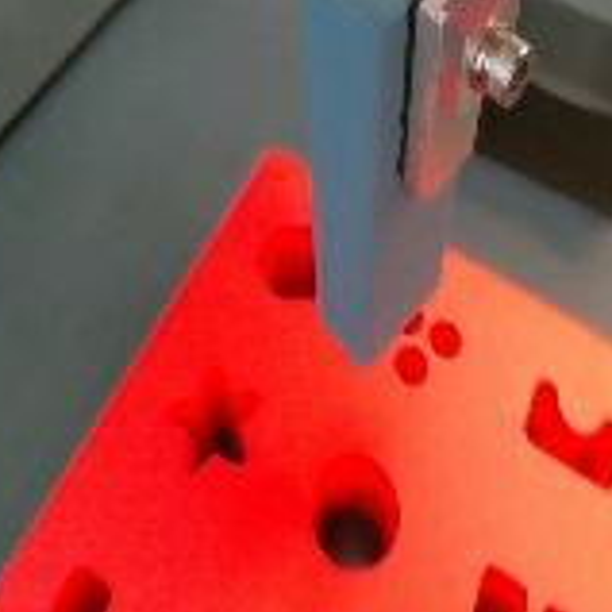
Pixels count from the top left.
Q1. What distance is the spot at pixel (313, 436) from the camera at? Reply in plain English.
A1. The distance between the lens and the spot at pixel (313, 436) is 25.8 centimeters.

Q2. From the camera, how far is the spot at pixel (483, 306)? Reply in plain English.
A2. Seen from the camera, the spot at pixel (483, 306) lies at a depth of 28.5 centimeters.

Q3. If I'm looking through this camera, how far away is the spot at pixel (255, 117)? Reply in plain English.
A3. The distance from the camera to the spot at pixel (255, 117) is 40.2 centimeters.

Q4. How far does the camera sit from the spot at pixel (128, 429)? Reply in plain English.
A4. Judging by eye, the spot at pixel (128, 429) is 25.9 centimeters from the camera.

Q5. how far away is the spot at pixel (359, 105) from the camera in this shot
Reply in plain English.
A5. The range from the camera to the spot at pixel (359, 105) is 12.1 centimeters.

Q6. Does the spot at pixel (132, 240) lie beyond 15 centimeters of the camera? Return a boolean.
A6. True

